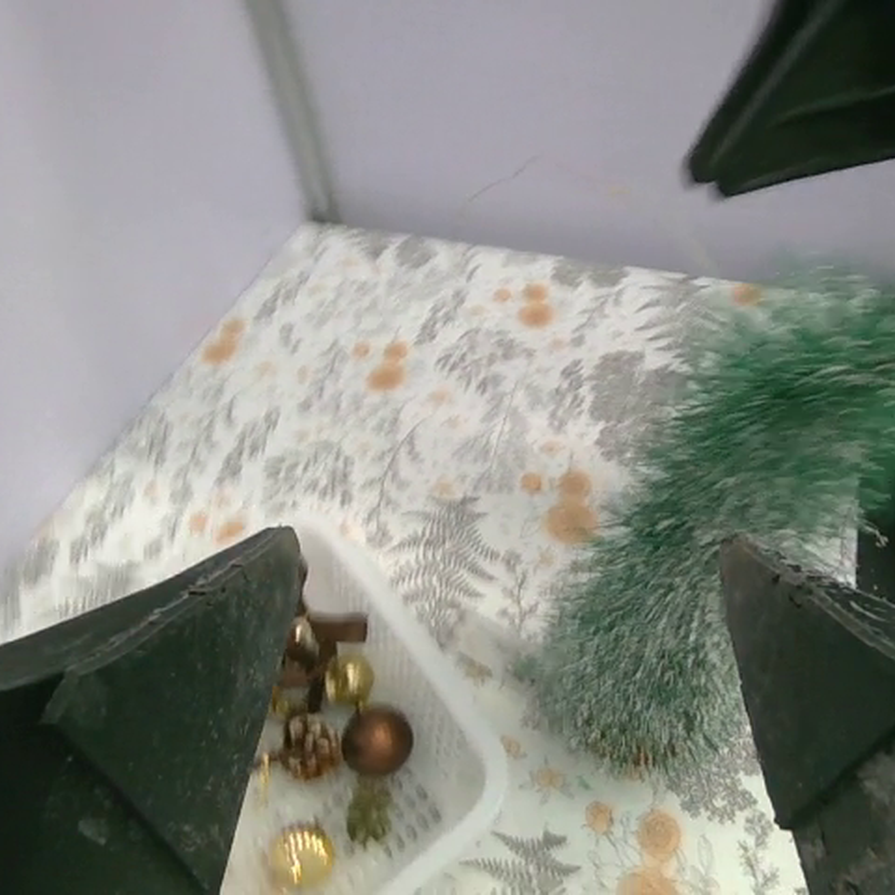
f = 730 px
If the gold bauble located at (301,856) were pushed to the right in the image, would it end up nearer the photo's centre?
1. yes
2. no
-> 1.
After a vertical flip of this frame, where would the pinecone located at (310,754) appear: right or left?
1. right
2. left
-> 2.
